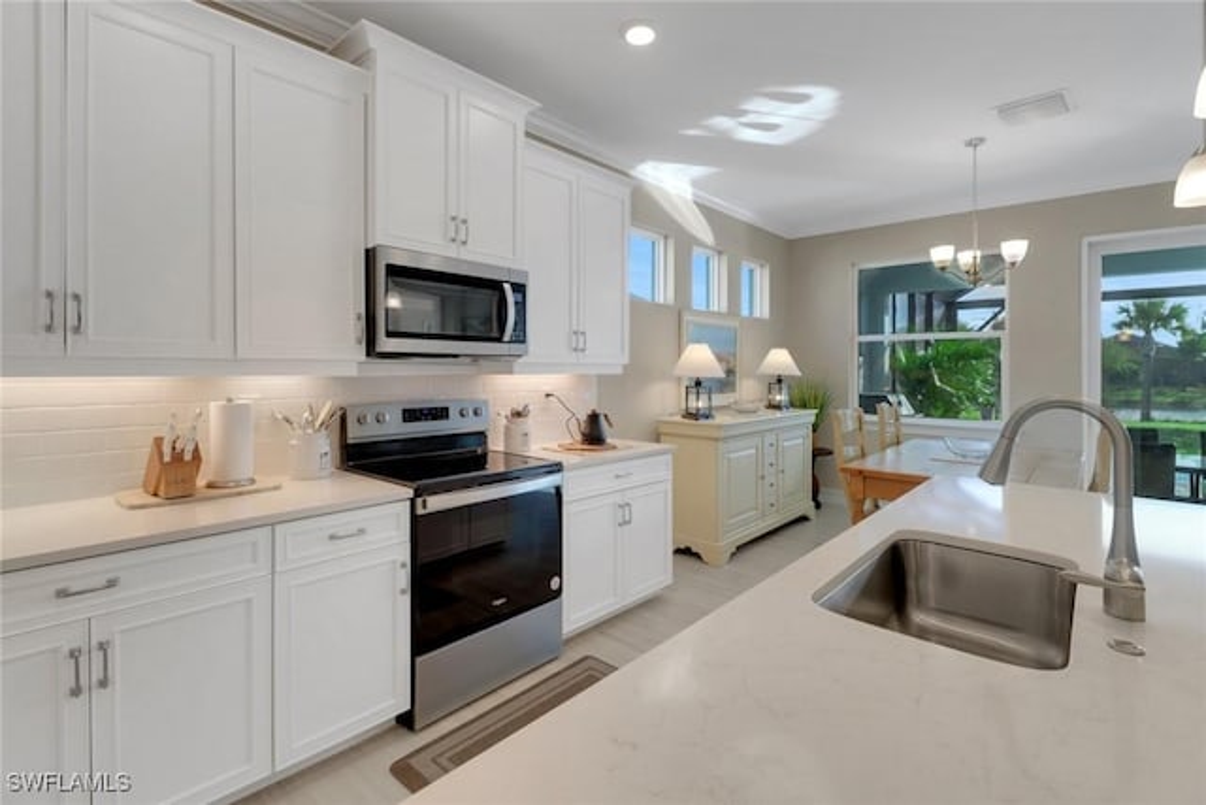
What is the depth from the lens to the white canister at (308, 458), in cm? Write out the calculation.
Edge pixels: (309, 430), (309, 479)
Physical size across the view ≈ 18.8 cm
Size in the image = 479 - 430 = 49 px
Focal length ≈ 570 px
Distance = focal length · physical size / size in the image = 570 · 18.8 / 49 = 218.7 cm
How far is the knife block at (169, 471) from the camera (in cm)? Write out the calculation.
Edge pixels: (176, 440), (164, 499)
Physical size across the view ≈ 19.2 cm
Size in the image = √((176 - 164)² + (499 - 440)²) = 60 px
Distance = focal length · physical size / size in the image = 570 · 19.2 / 60 = 182.4 cm
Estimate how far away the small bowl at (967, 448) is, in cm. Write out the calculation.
Edge pixels: (943, 444), (991, 448)
Physical size across the view ≈ 29.9 cm
Size in the image = √((991 - 943)² + (448 - 444)²) = 48 px
Distance = focal length · physical size / size in the image = 570 · 29.9 / 48 = 355.1 cm
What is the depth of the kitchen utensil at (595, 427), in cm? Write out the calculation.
Edge pixels: (595, 409), (595, 446)
Physical size across the view ≈ 20.8 cm
Size in the image = 446 - 409 = 37 px
Distance = focal length · physical size / size in the image = 570 · 20.8 / 37 = 320.4 cm
